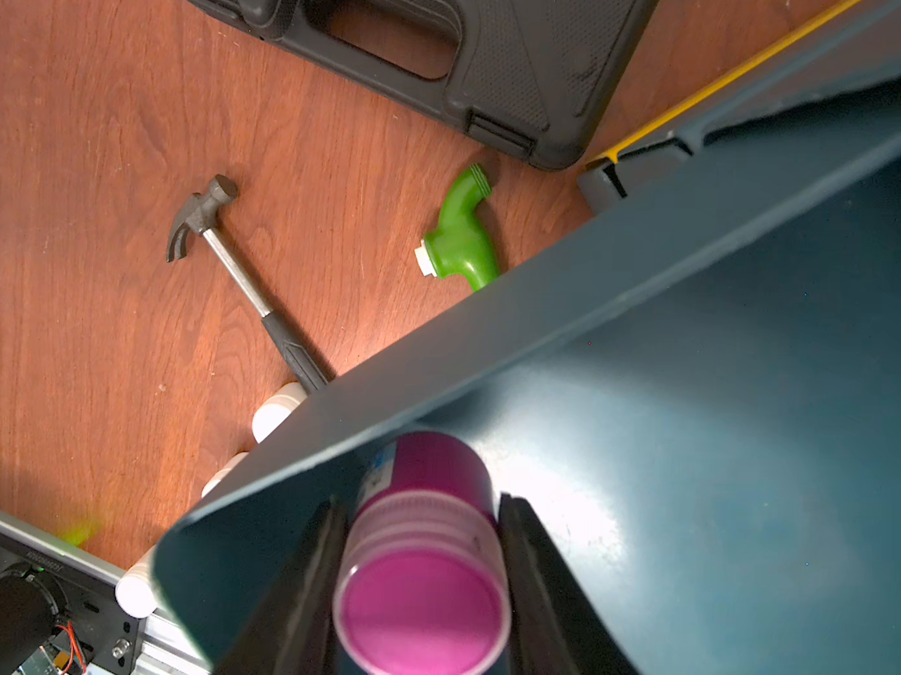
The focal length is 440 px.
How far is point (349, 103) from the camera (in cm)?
26.6
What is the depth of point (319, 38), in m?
0.22
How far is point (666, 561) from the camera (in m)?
0.14
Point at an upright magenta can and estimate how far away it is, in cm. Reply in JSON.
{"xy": [424, 611], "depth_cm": 6.8}
